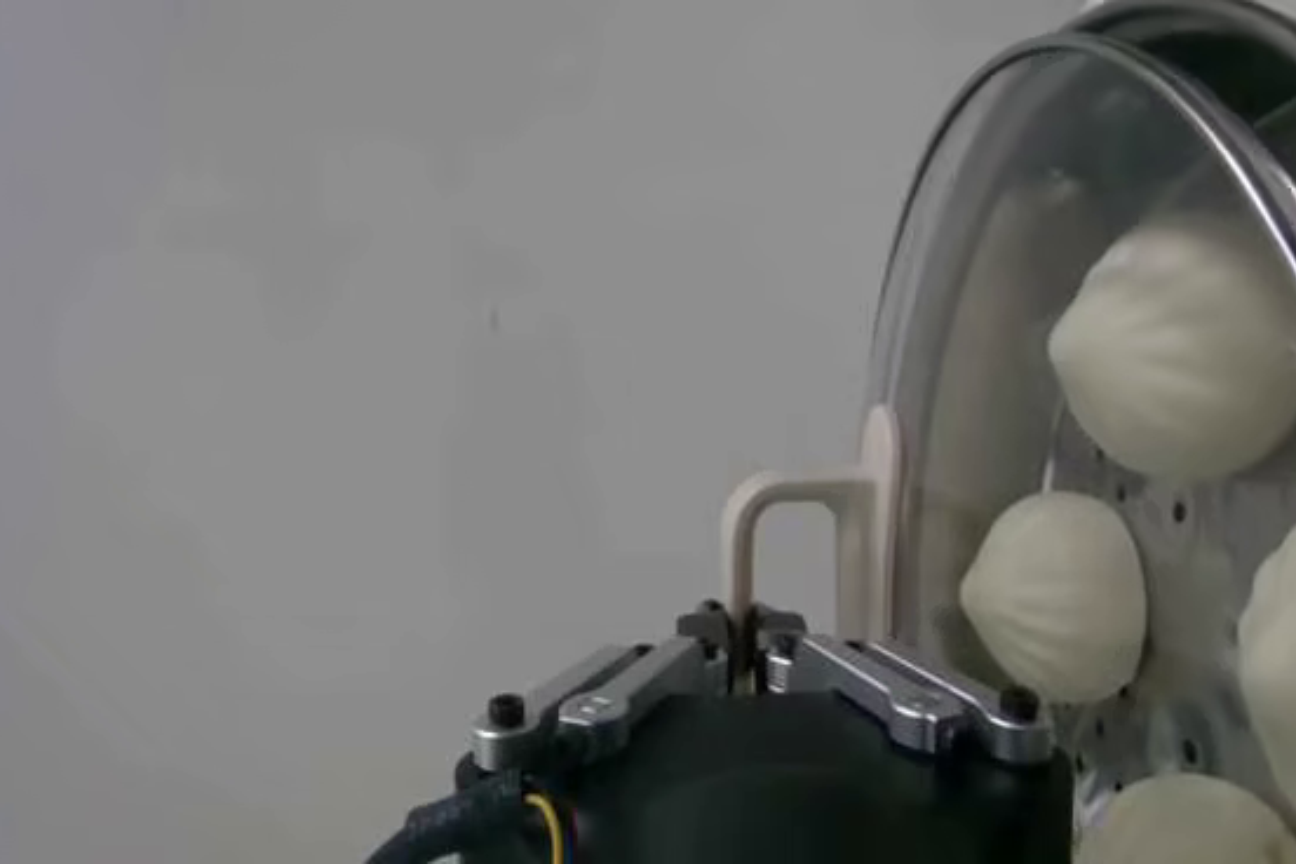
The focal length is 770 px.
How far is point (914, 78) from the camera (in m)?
0.543
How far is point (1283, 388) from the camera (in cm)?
18.7
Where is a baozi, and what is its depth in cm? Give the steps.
Position in the image: (1053, 583)
Edges: (1053, 494), (1053, 700)
Size in pixels = 700 - 494 = 206 px
Real size ≈ 7.4 cm
Depth = focal length · real size / size in pixels = 770 · 7.4 / 206 = 27.7 cm
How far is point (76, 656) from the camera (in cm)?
54.4
